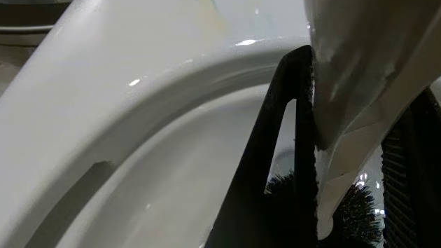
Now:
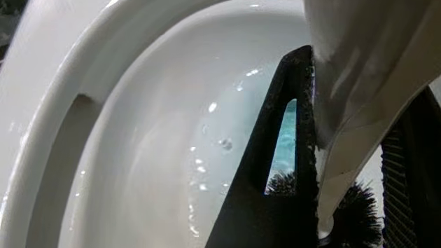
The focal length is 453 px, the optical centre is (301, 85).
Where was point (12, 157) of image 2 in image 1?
out of view
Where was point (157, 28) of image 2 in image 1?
[221, 94]
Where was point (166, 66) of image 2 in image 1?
[213, 134]
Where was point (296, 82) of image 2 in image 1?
on the gripper
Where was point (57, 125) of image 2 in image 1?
[46, 210]
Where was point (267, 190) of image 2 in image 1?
on the gripper
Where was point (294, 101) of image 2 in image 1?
on the gripper
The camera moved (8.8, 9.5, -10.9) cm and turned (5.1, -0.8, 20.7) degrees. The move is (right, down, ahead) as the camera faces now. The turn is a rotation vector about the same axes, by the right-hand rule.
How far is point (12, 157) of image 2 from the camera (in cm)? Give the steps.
Match in image 1: out of view, so can't triangulate
Depth by eye ≈ 30.4 cm
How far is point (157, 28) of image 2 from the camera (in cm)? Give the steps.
Match in image 1: (221, 94)
Lens distortion: small
Corrected for the turn = (221, 94) rotated by (-5.1, 0.8, -20.7) degrees = (242, 160)
Shift in y = 160 - 28 = 132 px
Pixels from centre = 160 - 85 = 75 px
Depth = (focal length · move down - pixels from centre · move ahead) / shift = (453 · 9.5 - 75 · (-10.9)) / 132 = (4303.5 - (-817.5)) / 132 = 5121 / 132 = 38.8 cm
